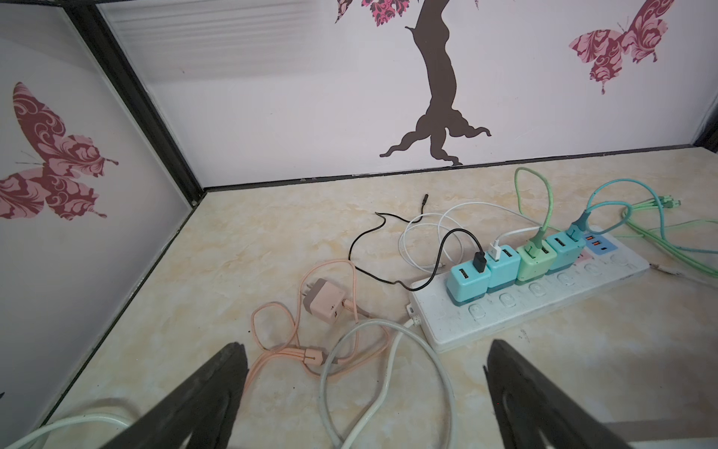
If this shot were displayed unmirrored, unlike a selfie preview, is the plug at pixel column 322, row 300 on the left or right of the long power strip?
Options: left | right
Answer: left
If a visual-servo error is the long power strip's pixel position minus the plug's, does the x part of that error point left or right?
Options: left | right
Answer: right
